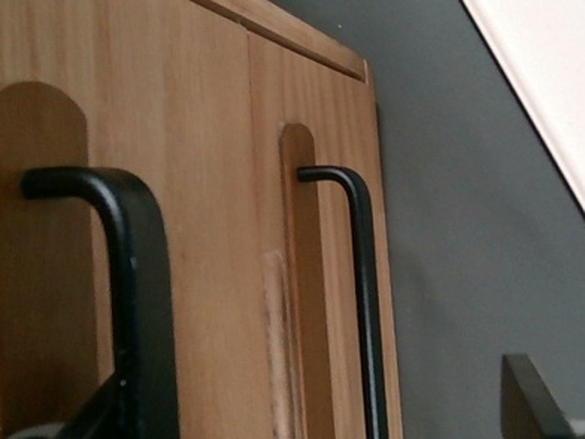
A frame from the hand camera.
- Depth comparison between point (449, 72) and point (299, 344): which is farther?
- Point (449, 72), I'd say.
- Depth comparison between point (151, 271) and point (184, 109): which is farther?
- Point (184, 109), I'd say.
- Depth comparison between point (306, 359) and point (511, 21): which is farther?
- Point (511, 21), I'd say.
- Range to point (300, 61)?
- Somewhere near 290mm.
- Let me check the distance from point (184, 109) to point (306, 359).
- Just about 132mm.
